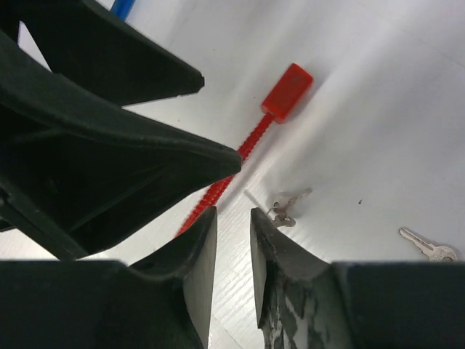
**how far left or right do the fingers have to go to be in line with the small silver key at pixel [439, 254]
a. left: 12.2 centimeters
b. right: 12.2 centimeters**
b

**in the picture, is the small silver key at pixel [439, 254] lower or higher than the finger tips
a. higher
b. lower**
b

